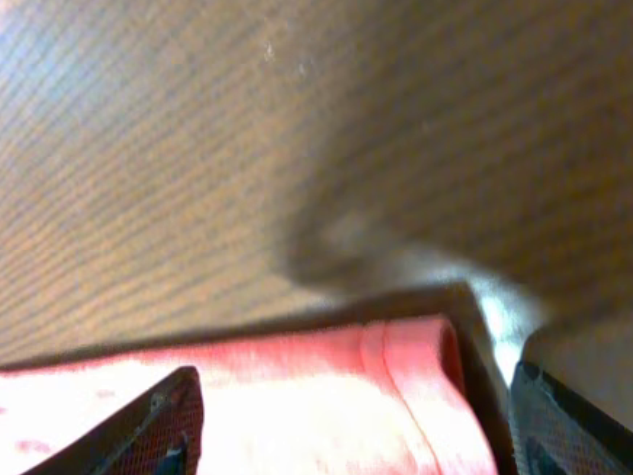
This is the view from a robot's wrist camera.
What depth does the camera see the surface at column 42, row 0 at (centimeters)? 14.0 cm
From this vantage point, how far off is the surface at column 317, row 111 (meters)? 0.104 m
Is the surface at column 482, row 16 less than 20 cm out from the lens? Yes
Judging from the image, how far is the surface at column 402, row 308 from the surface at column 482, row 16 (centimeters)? 6.1 cm
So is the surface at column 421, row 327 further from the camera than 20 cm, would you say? No
